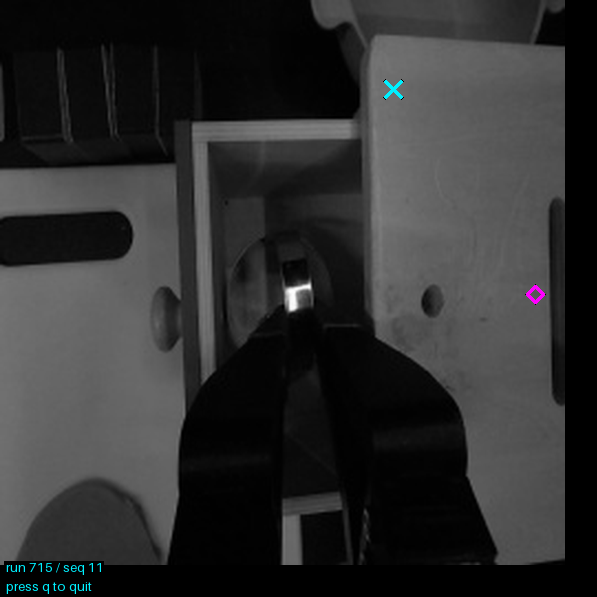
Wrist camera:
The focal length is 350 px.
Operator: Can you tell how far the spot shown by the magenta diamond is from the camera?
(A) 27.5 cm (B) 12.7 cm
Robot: B
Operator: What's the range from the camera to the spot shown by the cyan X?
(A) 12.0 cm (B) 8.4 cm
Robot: A
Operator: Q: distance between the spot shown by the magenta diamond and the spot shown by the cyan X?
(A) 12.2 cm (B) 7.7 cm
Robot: B
